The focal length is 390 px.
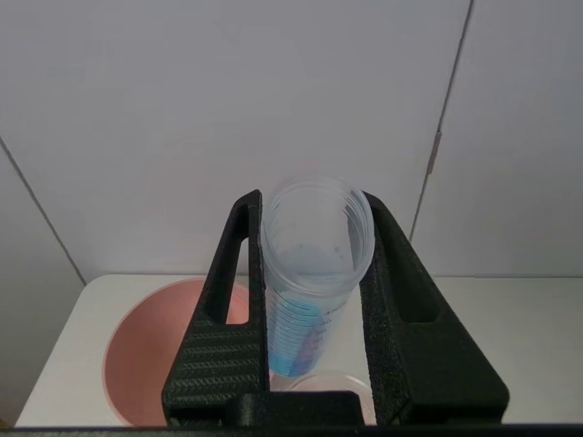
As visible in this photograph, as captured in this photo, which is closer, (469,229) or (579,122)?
(579,122)

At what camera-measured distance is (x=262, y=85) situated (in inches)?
12.42

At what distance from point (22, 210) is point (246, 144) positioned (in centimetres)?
26.6

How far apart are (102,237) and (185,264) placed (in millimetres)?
100

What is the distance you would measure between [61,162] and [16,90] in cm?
7.5

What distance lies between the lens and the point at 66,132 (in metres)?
0.345

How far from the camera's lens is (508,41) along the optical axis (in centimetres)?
29.2

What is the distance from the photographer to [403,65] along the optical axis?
1.000ft

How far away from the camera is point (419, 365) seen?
7.0 cm

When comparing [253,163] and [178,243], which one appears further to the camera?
[178,243]

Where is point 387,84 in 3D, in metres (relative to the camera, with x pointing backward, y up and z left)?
(-0.316, 0.107, -0.076)

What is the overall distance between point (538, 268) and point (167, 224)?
431 mm

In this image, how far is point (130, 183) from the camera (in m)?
0.387

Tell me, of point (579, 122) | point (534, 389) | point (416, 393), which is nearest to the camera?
point (416, 393)

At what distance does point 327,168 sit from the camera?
373mm

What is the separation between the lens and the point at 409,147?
35.7 centimetres

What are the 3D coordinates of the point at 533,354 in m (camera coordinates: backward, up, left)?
(-0.408, -0.139, -0.247)
